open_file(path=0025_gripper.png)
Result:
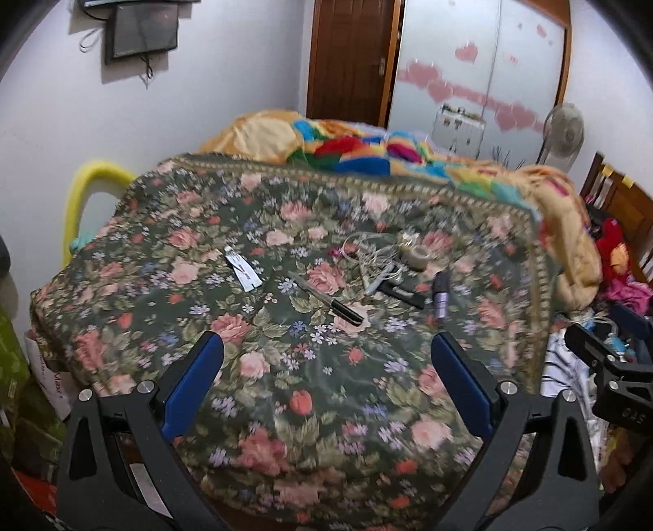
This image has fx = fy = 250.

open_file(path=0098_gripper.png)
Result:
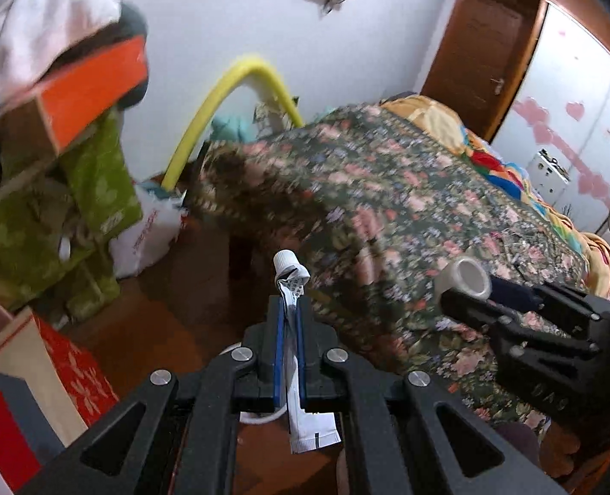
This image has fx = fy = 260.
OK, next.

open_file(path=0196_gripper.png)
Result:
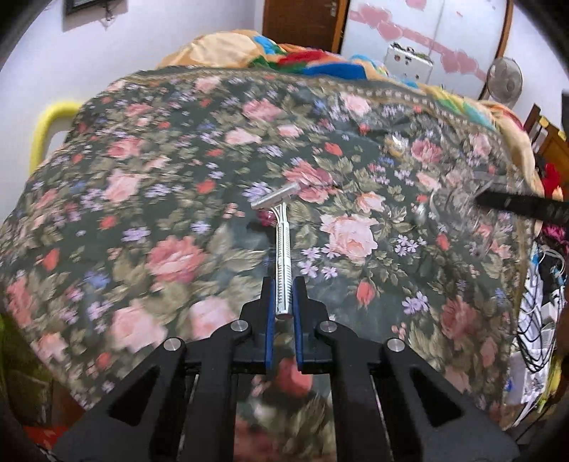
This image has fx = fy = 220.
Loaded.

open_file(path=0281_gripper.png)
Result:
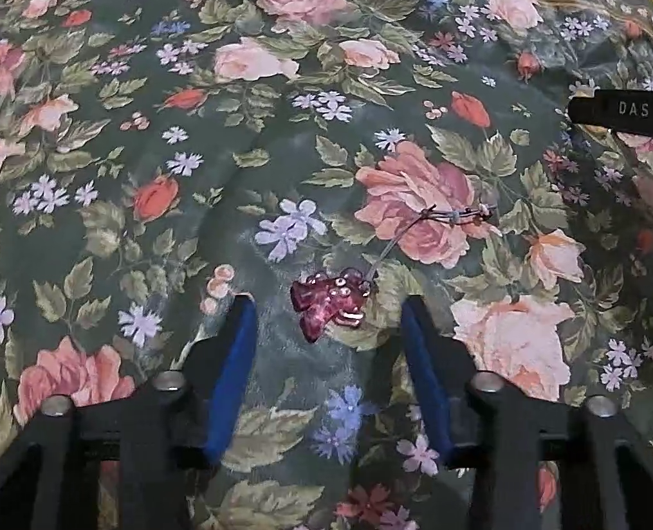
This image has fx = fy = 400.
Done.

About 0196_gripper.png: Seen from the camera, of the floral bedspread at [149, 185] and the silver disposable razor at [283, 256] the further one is the floral bedspread.
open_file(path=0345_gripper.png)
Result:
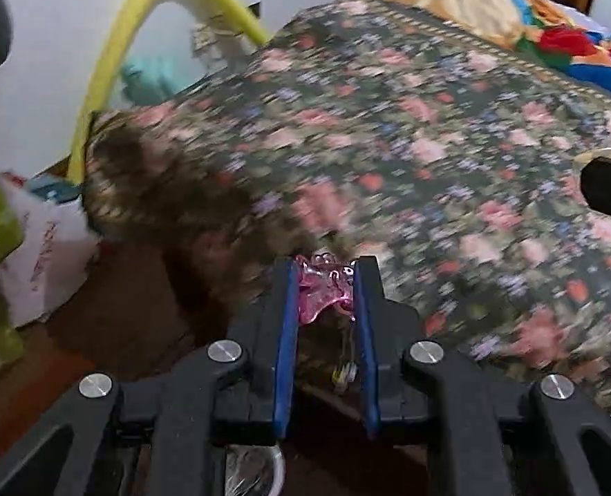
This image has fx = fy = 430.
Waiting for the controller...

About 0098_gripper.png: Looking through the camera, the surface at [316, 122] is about 67 cm away.
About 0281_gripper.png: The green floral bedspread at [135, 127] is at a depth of 16 cm.
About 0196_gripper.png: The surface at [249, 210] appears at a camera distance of 20 cm.
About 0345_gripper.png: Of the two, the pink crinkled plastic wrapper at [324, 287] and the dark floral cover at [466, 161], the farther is the dark floral cover.
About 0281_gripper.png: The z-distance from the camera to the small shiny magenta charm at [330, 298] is 13 cm.
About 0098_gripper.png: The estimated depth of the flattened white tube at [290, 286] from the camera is 14 cm.
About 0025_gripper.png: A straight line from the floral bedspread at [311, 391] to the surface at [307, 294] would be 14 cm long.
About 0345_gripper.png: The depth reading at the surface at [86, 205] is 55 cm.
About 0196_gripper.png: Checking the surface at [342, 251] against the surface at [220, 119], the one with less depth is the surface at [342, 251].
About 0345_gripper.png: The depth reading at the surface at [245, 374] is 8 cm.
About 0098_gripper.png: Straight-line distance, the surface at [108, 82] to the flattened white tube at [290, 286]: 39 cm.
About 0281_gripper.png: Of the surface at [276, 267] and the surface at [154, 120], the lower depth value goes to the surface at [276, 267].
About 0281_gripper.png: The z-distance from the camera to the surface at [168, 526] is 5 cm.
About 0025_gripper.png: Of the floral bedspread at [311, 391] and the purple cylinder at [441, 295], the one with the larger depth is the purple cylinder.
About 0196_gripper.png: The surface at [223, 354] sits 6 cm from the camera.
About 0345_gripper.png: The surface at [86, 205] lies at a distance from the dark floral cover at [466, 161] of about 53 cm.
